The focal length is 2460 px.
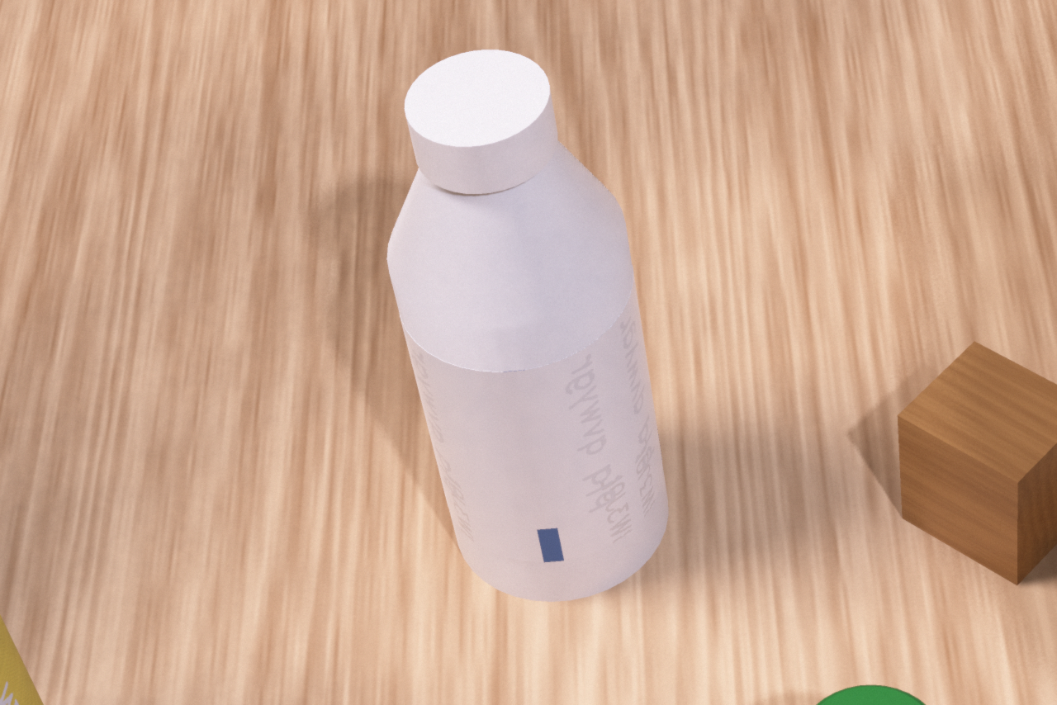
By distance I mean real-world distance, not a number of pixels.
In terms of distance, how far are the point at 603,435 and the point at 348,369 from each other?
117 millimetres

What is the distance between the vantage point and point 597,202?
20.47 inches

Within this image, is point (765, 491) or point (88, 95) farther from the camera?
point (88, 95)

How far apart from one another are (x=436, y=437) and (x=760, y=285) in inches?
4.86

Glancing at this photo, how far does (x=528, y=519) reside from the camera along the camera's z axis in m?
0.558

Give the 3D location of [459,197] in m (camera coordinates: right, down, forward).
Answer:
(-0.014, -0.032, 0.504)

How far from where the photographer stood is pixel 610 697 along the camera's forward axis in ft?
1.832

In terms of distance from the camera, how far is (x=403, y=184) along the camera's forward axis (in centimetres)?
68.9

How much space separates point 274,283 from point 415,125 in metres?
0.179

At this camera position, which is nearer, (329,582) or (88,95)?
(329,582)

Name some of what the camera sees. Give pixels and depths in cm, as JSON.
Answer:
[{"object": "block", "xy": [983, 461], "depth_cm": 54.3}]

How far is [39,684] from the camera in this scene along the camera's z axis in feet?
1.916

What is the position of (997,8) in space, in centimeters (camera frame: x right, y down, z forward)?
(13.4, -9.9, 70.5)

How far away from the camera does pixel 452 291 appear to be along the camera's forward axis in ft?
1.682

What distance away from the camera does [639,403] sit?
55.2 centimetres

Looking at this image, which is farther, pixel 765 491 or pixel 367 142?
pixel 367 142

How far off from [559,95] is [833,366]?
135 millimetres

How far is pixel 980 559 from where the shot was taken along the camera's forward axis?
568mm
